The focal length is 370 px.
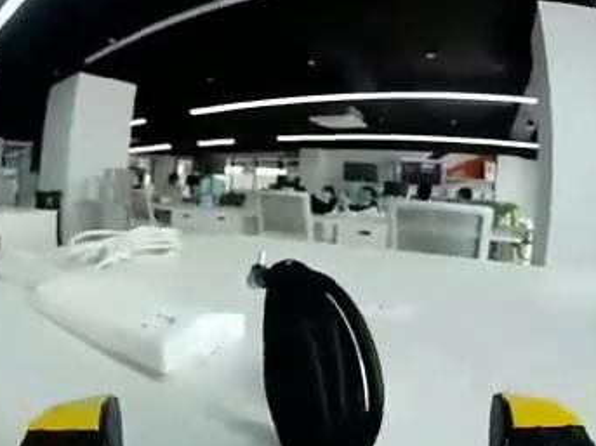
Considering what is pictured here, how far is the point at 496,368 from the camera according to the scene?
25.6cm

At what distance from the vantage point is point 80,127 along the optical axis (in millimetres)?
4060

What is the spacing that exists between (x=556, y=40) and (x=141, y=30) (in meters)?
3.962

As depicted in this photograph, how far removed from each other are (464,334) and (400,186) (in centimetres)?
495.7

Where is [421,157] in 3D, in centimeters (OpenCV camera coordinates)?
(177.2, -96.8, 503.6)

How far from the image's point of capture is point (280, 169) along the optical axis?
5.189 m

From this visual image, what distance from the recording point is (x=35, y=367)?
20.0 cm

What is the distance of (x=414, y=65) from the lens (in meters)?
3.854

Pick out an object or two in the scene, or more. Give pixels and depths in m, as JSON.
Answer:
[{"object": "strip", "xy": [138, 325], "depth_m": 0.240}]

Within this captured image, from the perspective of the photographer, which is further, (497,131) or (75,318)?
(497,131)

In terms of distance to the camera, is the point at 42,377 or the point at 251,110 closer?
the point at 42,377

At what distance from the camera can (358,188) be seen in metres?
5.012

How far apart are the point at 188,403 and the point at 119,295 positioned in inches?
5.18

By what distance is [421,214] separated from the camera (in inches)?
58.16

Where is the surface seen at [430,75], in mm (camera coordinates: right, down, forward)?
(1584, -1812, 3998)

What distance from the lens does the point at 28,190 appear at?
4472 mm

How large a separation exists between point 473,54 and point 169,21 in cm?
318.9

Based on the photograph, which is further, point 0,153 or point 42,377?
point 0,153
